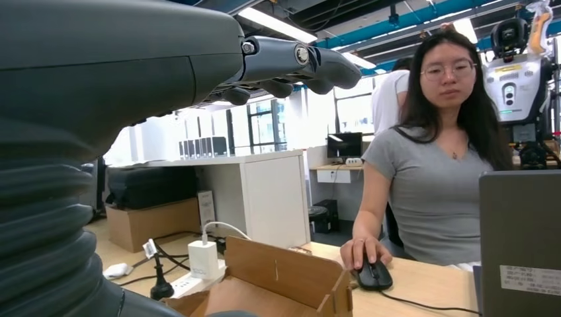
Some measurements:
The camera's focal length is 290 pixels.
Depth estimate for point (x=462, y=73), please. Report lengths in inches.
Answer:
30.5
